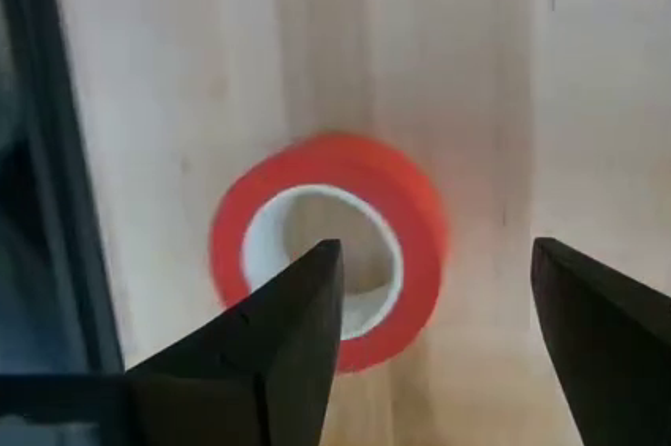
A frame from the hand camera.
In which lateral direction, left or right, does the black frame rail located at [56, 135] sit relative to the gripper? Left.
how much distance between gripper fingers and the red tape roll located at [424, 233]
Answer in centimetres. 1.9 centimetres.
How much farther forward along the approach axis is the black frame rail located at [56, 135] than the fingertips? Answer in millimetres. 60 millimetres.
